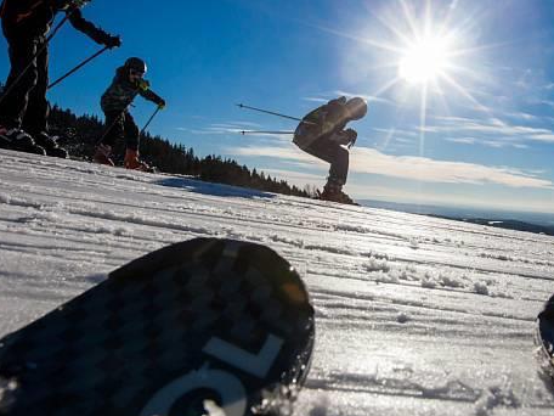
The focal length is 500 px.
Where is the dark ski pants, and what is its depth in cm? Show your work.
Location: (26, 85)
Edges: (24, 130), (28, 37)
Apparent span = √((28 - 24)² + (130 - 37)²) = 93 px
Real span ≈ 70.5 cm
Distance from the camera = focal length · real span / apparent span = 500 · 70.5 / 93 = 379.0 cm
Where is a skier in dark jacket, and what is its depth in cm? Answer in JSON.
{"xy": [30, 44], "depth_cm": 372.0}
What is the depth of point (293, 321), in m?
1.109
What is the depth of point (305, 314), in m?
1.111
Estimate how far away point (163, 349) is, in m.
1.082
